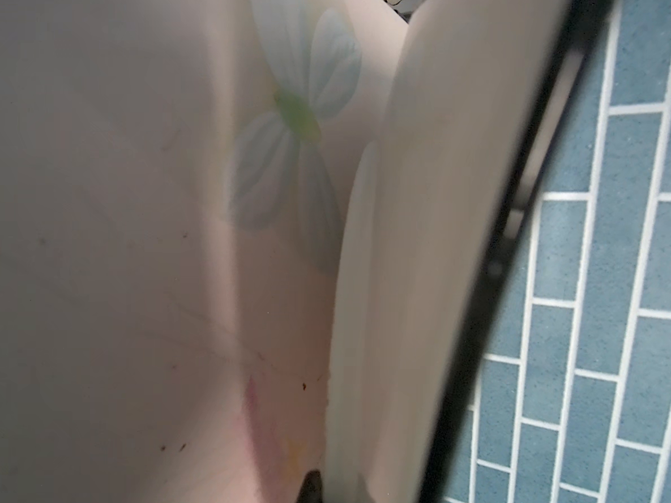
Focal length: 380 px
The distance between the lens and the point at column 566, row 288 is 339 mm.
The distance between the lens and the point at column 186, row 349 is 100 mm.
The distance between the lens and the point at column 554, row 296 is 345 mm.
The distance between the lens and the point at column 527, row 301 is 356 mm.
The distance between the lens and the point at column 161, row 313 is 93 mm.
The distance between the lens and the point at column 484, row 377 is 392 mm.
